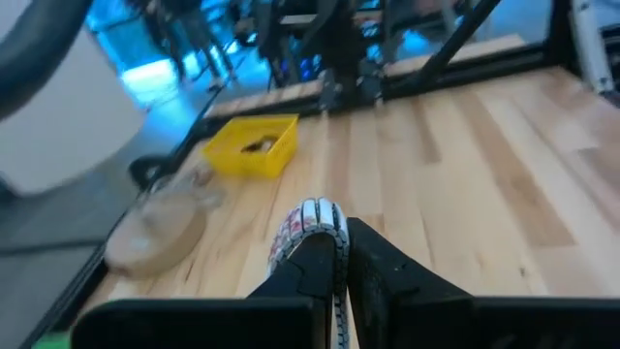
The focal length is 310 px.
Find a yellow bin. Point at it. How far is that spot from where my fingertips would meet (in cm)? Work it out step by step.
Where the fingertips would meet: pixel (341, 232), depth ~ 11.0 cm
Yellow bin: pixel (244, 131), depth ~ 62.0 cm
Forward = object depth - fingertip depth = 62.0 - 11.0 = 51.0 cm
Right of the fingertips ~ -14.3 cm
Down from the fingertips ~ -11.0 cm
Total distance = sqrt(forward**2 + right**2 + down**2) = sqrt(51.0**2 + (-14.3)**2 + (-11.0)**2) = 54.1 cm
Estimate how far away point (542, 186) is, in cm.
35.6
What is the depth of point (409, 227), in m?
0.366
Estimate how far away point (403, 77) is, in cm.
62.5
